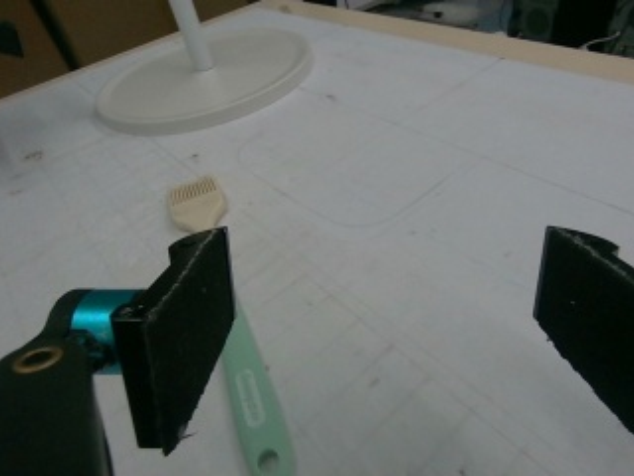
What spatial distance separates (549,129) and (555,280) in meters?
0.207

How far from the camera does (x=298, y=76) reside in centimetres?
38.1

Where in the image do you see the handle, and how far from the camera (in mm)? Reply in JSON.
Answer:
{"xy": [250, 397], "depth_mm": 164}

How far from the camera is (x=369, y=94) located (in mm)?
345

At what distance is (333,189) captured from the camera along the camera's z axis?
0.258 metres

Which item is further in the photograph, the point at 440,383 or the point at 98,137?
the point at 98,137

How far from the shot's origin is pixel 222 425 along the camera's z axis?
16.3 centimetres

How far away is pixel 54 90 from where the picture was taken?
1.625ft

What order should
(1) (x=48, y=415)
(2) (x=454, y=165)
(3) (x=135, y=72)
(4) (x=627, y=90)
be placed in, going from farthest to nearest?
1. (3) (x=135, y=72)
2. (4) (x=627, y=90)
3. (2) (x=454, y=165)
4. (1) (x=48, y=415)

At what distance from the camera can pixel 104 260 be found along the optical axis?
250 mm

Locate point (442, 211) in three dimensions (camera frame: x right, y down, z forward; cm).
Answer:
(6.7, -1.4, 22.6)

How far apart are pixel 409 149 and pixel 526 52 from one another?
17.0cm

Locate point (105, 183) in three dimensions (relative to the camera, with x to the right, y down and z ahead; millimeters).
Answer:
(-150, -39, 315)

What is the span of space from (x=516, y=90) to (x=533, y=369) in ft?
0.754

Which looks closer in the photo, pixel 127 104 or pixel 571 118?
pixel 571 118

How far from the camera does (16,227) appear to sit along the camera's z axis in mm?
294

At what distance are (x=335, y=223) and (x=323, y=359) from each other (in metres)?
0.084

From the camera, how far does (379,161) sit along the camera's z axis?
0.891 ft
